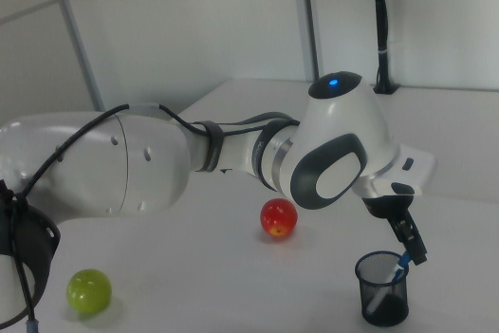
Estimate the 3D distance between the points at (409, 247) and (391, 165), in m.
0.14
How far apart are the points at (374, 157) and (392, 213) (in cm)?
11.4
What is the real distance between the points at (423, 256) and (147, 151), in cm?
50.4
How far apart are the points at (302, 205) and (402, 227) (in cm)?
19.6
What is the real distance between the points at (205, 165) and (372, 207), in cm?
25.5
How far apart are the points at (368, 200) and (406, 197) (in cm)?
5.6
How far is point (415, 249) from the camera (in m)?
0.87
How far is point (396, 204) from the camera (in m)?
0.84
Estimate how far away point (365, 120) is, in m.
0.73
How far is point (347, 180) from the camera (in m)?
0.73
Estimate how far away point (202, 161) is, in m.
0.74
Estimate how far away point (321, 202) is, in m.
0.73
